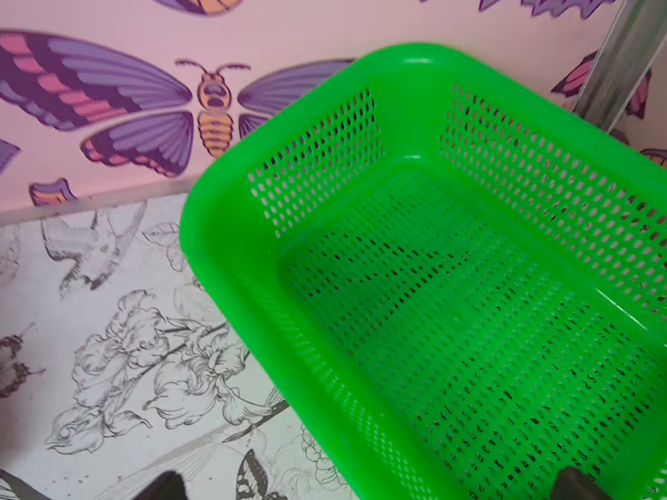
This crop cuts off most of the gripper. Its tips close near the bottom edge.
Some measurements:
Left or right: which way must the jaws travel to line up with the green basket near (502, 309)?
Right.

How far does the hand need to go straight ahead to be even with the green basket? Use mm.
209 mm.

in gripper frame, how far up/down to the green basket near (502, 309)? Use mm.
Down 76 mm.

